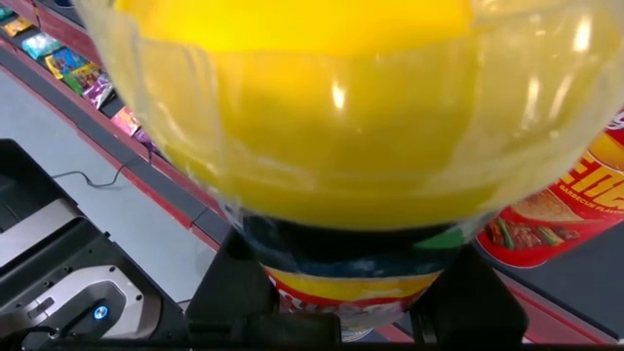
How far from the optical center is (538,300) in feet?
0.800

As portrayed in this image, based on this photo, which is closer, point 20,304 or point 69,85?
point 20,304

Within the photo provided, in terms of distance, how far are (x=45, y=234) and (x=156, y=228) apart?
867 millimetres

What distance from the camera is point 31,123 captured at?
1517mm

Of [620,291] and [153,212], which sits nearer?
[620,291]

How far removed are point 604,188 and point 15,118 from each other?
6.802 feet

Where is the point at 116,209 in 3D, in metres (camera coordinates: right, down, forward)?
(-0.778, 0.130, 1.321)

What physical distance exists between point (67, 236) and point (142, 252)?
2.824 feet

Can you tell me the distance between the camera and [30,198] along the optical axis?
0.467 meters

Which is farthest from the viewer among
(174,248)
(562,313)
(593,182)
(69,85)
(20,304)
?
(174,248)

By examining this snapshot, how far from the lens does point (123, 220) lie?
1.291 metres

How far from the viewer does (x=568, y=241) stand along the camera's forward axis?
19.7 centimetres

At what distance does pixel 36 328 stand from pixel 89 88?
33.04 inches

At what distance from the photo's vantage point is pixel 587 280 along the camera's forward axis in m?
0.245

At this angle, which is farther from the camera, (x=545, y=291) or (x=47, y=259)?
(x=47, y=259)

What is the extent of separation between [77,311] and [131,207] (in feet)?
3.335

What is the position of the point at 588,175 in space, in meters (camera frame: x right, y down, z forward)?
(0.142, -0.001, 0.160)

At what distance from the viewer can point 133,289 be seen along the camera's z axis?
1.339ft

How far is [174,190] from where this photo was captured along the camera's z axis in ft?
4.131

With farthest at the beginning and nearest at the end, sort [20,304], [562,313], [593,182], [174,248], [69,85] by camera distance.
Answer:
1. [174,248]
2. [69,85]
3. [20,304]
4. [562,313]
5. [593,182]

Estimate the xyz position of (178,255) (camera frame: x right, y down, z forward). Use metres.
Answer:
(-0.480, 0.296, 1.213)

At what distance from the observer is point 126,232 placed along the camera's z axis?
4.157ft

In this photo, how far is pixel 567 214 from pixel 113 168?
1.574 metres
